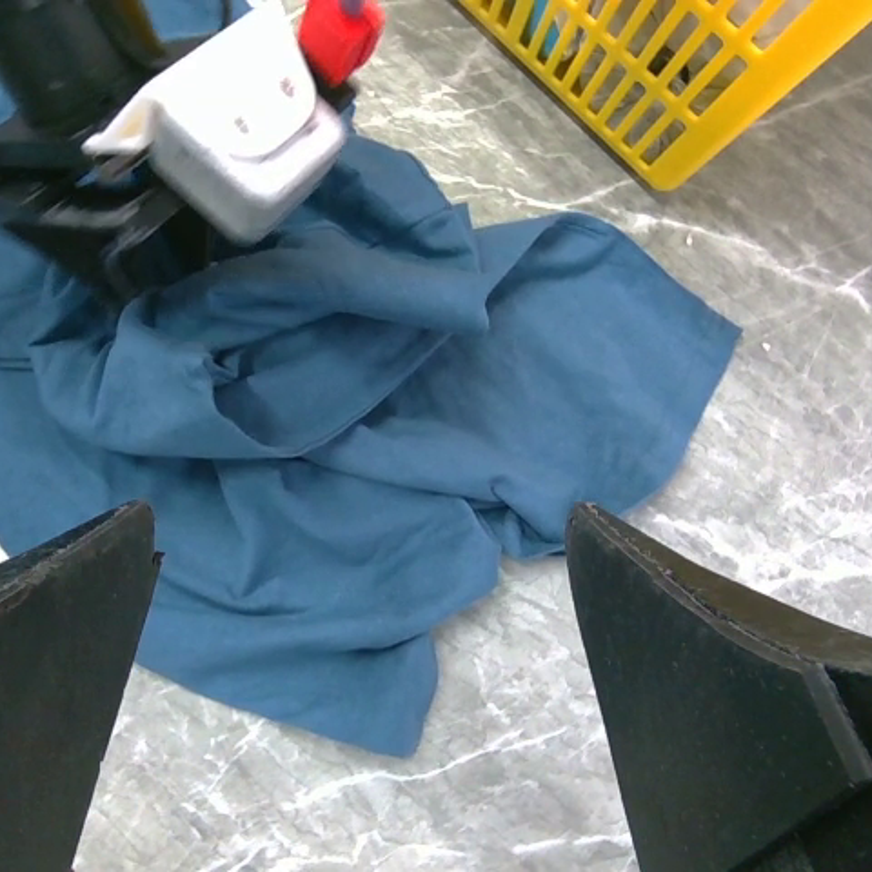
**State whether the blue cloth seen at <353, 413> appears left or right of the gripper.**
Relative to the gripper, the blue cloth seen at <353, 413> is on the left.

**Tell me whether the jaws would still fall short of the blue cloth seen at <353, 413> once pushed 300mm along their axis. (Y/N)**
N

